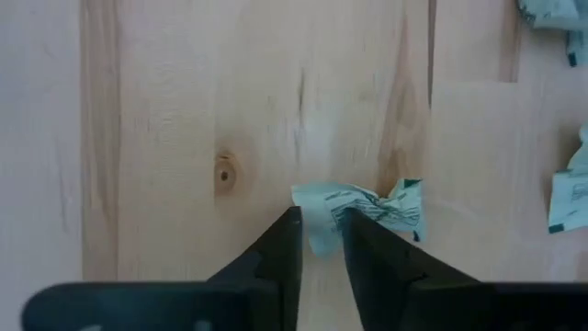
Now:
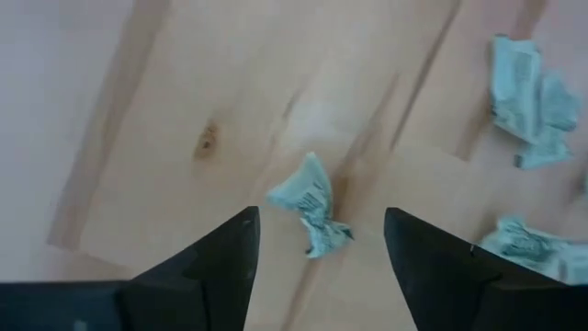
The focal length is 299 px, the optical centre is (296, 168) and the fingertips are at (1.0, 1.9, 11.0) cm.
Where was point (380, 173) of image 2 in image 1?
[428, 133]
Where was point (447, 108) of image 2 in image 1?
[473, 31]
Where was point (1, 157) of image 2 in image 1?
out of view
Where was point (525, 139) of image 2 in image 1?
[573, 28]
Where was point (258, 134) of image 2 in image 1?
[278, 142]
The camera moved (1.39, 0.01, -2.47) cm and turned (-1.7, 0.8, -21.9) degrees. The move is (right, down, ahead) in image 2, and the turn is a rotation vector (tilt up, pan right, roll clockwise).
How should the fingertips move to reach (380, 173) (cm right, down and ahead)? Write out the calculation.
Same point in image 1: (428, 133)
Lens distortion: small
Corrected for the turn = (428, 133) rotated by (1.7, -0.8, 21.9) degrees = (428, 175)
Disparity in x = 428 - 380 = 48 px
Pixels from centre = 428 - 296 = 132 px
Depth = (focal length · move right - pixels from centre · move ahead) / disparity = (299 · 1.39 - 132 · (-2.47)) / 48 = (415.61 - (-326.04)) / 48 = 741.65 / 48 = 15.5 cm
Right of the camera = (x - centre x) · depth / focal length = (380 - 296) · 15.5 / 299 = 4.4 cm
Down from the camera = (y - centre y) · depth / focal length = (173 - 168) · 15.5 / 299 = 0.3 cm
From the fingertips = (right, down, depth) - fingertips = (4.4, 0.3, 15.5) - (1.0, 1.9, 11.0) = (3.4, -1.6, 4.5) cm
Would the fingertips close on that exact spot? no
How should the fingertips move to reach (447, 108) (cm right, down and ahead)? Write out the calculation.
Same point in image 1: (473, 31)
Lens distortion: small
Corrected for the turn = (473, 31) rotated by (1.7, -0.8, 21.9) degrees = (509, 97)
Disparity in x = 509 - 447 = 62 px
Pixels from centre = 509 - 296 = 213 px
Depth = (focal length · move right - pixels from centre · move ahead) / disparity = (299 · 1.39 - 213 · (-2.47)) / 62 = (415.61 - (-526.11)) / 62 = 941.72 / 62 = 15.2 cm
Right of the camera = (x - centre x) · depth / focal length = (447 - 296) · 15.2 / 299 = 7.7 cm
Down from the camera = (y - centre y) · depth / focal length = (108 - 168) · 15.2 / 299 = -3.1 cm
From the fingertips = (right, down, depth) - fingertips = (7.7, -3.1, 15.2) - (1.0, 1.9, 11.0) = (6.7, -5.0, 4.2) cm
Would the fingertips close on that exact spot? no
